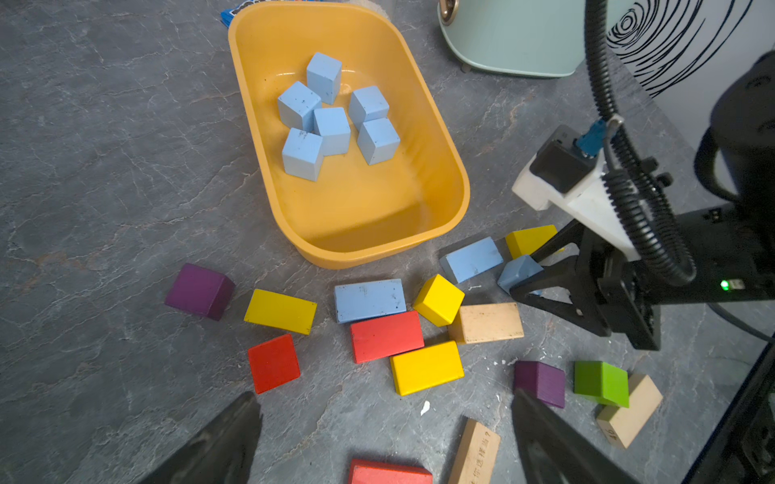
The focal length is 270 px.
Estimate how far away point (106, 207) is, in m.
0.219
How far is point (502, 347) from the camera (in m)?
0.264
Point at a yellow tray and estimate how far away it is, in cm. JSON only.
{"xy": [359, 215], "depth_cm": 26.9}
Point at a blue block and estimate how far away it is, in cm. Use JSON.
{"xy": [324, 69], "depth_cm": 28.1}
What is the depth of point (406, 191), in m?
0.293
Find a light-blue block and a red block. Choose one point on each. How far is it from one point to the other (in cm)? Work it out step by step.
Light-blue block: pixel (367, 299), depth ~ 23.2 cm
Red block: pixel (386, 336), depth ~ 22.6 cm
Gap in the image plane ~ 3.2 cm
Depth gap = 23.2 - 22.6 = 0.6 cm
Straight-line distance = sqrt(gap in the image plane**2 + depth gap**2) = sqrt(3.2**2 + 0.6**2) = 3.3 cm
